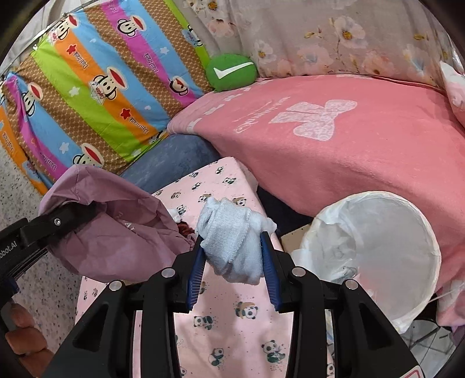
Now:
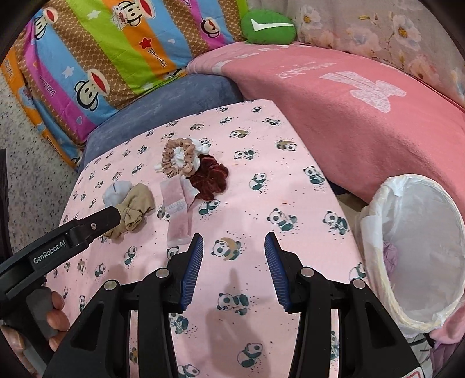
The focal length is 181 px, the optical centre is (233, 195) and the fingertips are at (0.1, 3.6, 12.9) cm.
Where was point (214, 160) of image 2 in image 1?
[186, 225]
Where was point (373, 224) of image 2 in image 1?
[299, 256]
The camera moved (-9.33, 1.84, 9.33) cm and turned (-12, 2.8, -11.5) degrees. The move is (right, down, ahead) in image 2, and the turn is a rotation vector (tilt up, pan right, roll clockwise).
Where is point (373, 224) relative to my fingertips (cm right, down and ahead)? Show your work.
In image 1: (299, 256)
Lens distortion: too large to triangulate
Depth ≈ 15.8 cm
Right of the camera ≈ 15.9 cm
Down from the camera ≈ 3.2 cm
From the fingertips = (right, down, depth) - fingertips = (15.9, 3.2, 15.8) - (0.1, 3.6, 12.9) = (15.8, -0.4, 2.9) cm
Would the fingertips close on that exact spot? no
